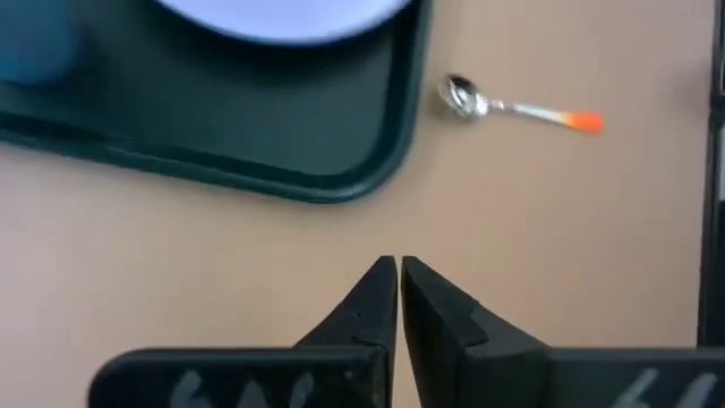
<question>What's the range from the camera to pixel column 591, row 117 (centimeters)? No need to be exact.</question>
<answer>About 35 centimeters</answer>
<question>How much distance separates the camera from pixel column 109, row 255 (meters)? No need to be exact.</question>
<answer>About 0.24 meters</answer>
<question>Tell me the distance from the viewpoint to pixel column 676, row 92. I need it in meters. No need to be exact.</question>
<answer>About 0.39 meters</answer>
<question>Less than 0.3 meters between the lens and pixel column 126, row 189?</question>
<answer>Yep</answer>
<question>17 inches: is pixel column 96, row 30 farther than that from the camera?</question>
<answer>Nope</answer>
